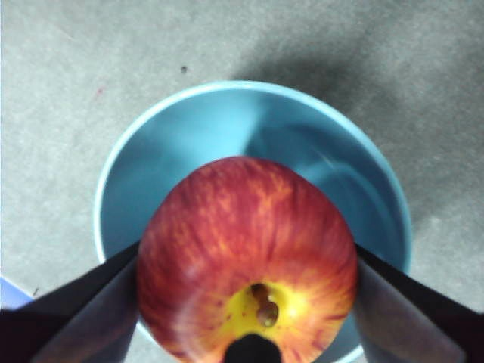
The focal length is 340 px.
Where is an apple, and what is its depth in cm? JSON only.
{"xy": [247, 251], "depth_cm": 8.7}
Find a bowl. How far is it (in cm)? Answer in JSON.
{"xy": [207, 122], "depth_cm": 15.0}
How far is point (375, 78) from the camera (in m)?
0.155
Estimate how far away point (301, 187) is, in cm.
9.8
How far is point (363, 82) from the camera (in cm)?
15.7
